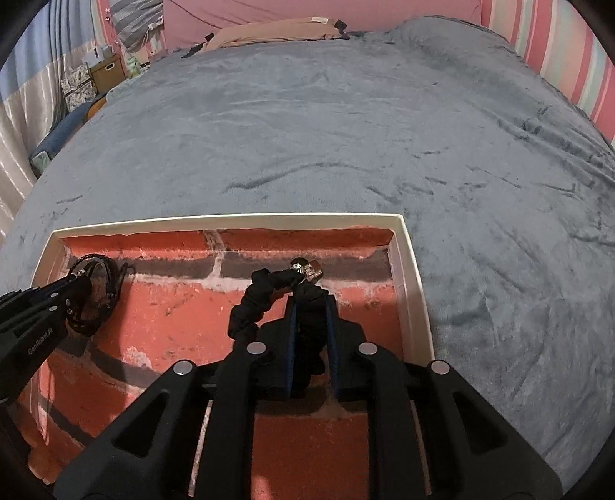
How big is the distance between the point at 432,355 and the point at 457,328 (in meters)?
0.055

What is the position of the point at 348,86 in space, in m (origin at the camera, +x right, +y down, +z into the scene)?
(0.071, -0.272, 0.339)

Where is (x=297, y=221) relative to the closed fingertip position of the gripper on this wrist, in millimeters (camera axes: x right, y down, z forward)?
(-7, -50, 11)

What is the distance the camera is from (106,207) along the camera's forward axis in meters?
0.199

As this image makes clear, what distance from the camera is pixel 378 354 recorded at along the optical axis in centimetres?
7.0

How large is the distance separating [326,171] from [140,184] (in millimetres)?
206

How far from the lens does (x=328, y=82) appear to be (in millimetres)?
348

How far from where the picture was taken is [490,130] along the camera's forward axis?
280 millimetres

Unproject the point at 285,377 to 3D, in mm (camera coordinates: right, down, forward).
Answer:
(-7, 40, 64)

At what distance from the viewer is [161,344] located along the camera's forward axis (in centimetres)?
12.3

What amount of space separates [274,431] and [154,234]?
0.151m

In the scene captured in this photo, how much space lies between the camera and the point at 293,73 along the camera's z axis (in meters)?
0.386

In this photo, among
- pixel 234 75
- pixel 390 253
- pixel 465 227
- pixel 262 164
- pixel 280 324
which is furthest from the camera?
pixel 234 75

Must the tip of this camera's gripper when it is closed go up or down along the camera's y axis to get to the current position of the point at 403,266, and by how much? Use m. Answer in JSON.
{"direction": "up", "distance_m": 0.024}

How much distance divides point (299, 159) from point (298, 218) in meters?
0.101

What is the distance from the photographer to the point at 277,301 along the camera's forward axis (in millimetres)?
138

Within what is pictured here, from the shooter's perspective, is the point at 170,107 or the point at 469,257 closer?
the point at 469,257

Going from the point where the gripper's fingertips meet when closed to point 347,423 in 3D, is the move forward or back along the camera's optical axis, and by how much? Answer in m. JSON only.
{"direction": "back", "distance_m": 0.031}

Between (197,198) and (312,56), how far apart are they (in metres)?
0.562

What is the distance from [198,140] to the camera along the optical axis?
251 millimetres

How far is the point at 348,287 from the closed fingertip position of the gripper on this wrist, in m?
0.030

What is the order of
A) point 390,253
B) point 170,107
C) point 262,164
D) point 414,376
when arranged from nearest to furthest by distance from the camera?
point 414,376 < point 390,253 < point 262,164 < point 170,107

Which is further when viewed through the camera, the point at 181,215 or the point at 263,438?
the point at 181,215

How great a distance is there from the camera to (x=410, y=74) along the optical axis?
42.8 cm

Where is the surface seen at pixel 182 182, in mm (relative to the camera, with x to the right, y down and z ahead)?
(-124, -62, 207)

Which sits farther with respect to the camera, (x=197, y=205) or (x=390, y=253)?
(x=197, y=205)

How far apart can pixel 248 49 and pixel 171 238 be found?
87.4 cm
